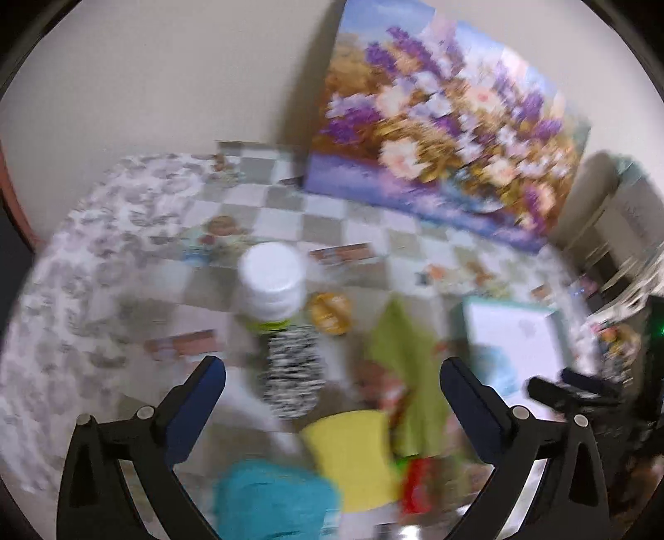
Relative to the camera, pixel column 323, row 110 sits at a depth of 12.4 in.
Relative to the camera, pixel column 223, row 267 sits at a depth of 11.7 in.
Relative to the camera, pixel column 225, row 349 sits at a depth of 9.6 in.
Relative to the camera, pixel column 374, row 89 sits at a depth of 11.5 in.
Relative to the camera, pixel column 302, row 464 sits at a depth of 7.8 in.
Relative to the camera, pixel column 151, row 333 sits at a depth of 9.1 in.
